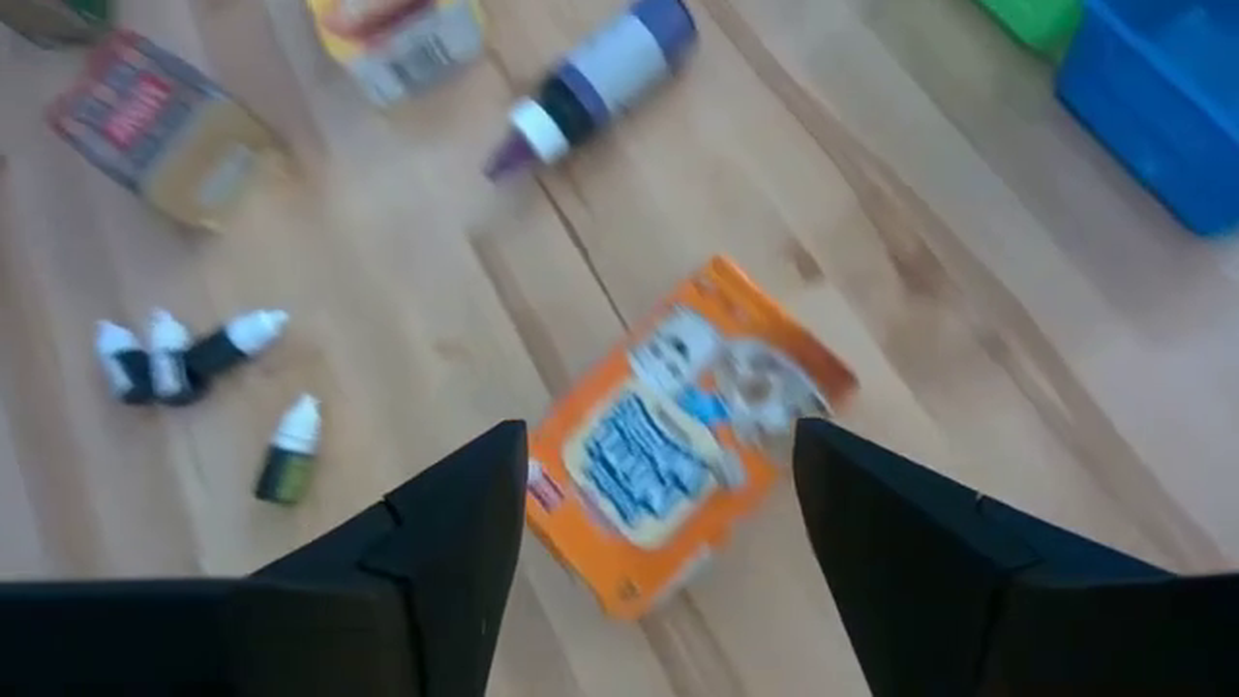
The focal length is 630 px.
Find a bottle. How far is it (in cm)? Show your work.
Pixel: (626, 59)
Opposite edges: (564, 62), (608, 120)
Apparent span = √((608 − 564)² + (120 − 62)²) = 73 px
Real span ≈ 3.2 cm
Distance from the camera = focal length × real span ÷ apparent span = 630 × 3.2 ÷ 73 = 27.6 cm
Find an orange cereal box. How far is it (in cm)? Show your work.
Pixel: (661, 444)
Opposite edges: (558, 554), (792, 320)
Apparent span = √((792 − 558)² + (554 − 320)²) = 331 px
Real span ≈ 11.9 cm
Distance from the camera = focal length × real span ÷ apparent span = 630 × 11.9 ÷ 331 = 22.6 cm
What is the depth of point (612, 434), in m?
0.233
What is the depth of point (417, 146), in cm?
32.6
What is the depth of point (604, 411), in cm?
23.5
